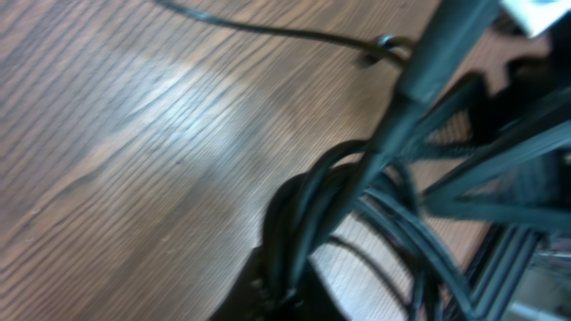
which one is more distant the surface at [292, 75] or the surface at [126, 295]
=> Probably the surface at [292, 75].
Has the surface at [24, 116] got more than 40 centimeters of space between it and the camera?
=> no
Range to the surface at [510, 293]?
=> Its depth is about 32.8 centimeters.
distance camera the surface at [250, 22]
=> The depth is 25.5 centimeters.
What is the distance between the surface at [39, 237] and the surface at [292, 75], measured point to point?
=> Somewhere around 23.2 centimeters.
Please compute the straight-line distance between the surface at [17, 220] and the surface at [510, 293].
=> About 47.2 centimeters apart.
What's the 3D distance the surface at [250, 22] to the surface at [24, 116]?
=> I'd say 18.4 centimeters.
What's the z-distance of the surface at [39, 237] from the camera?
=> Somewhere near 20.0 centimeters.
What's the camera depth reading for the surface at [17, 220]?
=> Around 19.7 centimeters.
